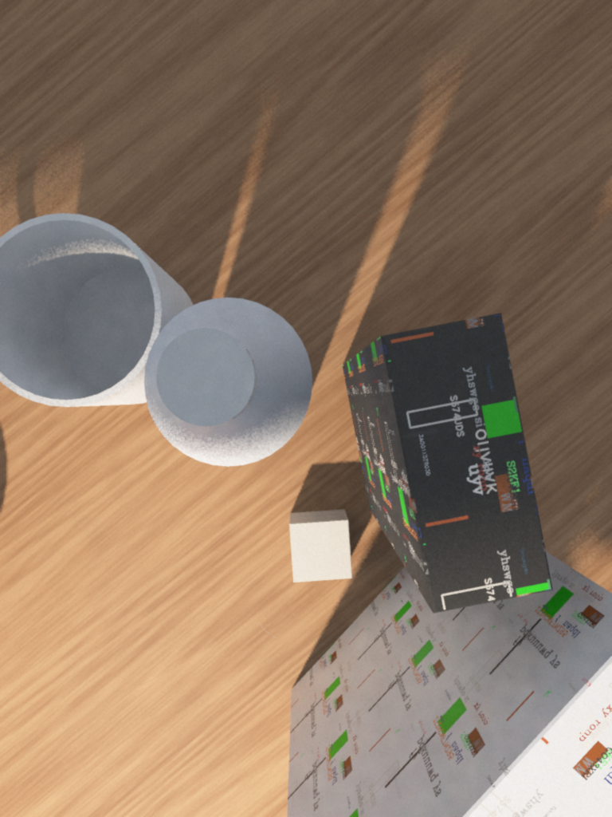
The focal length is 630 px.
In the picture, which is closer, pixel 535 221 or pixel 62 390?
pixel 62 390

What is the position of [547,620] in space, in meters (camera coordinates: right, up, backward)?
(0.086, -0.076, -0.227)

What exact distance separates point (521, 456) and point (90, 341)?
0.917ft

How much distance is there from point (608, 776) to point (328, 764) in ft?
0.435

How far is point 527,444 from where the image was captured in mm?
396

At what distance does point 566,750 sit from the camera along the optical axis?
0.612ft

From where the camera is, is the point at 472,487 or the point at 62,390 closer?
the point at 472,487

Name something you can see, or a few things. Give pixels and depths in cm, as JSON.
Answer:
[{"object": "box", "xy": [449, 461], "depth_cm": 20.3}, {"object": "bottle", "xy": [227, 381], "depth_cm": 19.4}]

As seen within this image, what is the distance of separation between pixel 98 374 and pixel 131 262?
0.072 m

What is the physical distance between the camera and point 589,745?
0.187 metres

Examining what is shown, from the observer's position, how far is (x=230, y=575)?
0.396m

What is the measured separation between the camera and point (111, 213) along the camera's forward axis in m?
0.392

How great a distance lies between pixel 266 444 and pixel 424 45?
11.49 inches

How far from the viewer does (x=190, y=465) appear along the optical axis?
395mm

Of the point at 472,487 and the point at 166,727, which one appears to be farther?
the point at 166,727

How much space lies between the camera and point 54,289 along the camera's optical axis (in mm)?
359

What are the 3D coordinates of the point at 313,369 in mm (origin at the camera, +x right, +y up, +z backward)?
(5, 24, -394)

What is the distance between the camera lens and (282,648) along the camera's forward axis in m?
0.397
